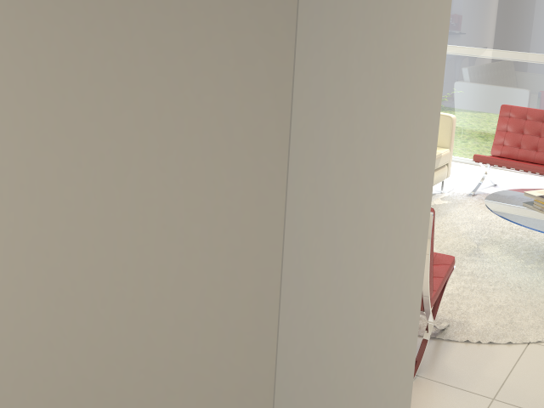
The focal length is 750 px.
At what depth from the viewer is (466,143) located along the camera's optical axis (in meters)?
8.17

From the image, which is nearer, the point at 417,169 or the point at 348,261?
the point at 348,261

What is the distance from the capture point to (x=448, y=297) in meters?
4.49

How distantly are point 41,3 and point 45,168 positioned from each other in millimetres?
357

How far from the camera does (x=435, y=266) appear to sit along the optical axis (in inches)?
154

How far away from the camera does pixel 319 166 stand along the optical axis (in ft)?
4.80

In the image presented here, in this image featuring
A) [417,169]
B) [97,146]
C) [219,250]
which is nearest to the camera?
[219,250]

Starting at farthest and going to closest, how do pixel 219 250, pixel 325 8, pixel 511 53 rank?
pixel 511 53 → pixel 219 250 → pixel 325 8

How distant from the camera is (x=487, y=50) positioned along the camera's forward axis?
25.6 feet

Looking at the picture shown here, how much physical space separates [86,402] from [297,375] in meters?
0.53

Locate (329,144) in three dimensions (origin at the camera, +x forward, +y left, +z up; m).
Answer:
(1.48, -0.11, 0.12)

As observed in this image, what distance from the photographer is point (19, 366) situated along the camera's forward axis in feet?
6.18

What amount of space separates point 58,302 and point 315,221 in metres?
0.65

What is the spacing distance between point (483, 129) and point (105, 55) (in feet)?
23.1

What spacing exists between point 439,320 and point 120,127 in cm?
298

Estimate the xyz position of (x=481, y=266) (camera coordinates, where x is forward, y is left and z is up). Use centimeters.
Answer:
(502, -141, -42)

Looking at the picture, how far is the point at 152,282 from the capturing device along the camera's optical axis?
1.59 meters

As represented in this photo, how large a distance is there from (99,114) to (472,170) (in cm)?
679

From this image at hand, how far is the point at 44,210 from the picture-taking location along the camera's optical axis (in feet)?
5.66

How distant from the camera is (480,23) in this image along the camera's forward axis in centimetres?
779

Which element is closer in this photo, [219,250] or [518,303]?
[219,250]

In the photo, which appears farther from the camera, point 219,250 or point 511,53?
point 511,53

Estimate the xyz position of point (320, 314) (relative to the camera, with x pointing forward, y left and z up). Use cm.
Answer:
(160, -10, -23)
